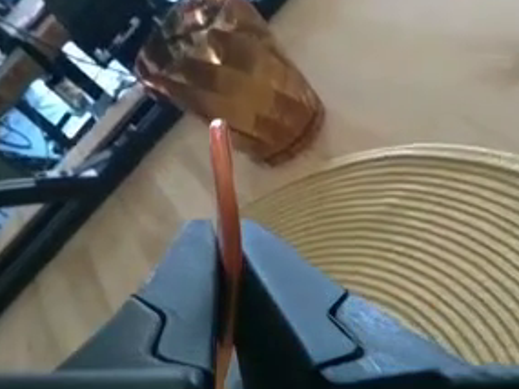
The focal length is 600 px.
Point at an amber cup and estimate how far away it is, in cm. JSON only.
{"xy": [213, 64], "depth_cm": 36.0}
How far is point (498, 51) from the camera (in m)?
0.33
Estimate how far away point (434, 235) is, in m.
0.28
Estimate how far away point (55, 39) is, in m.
1.51
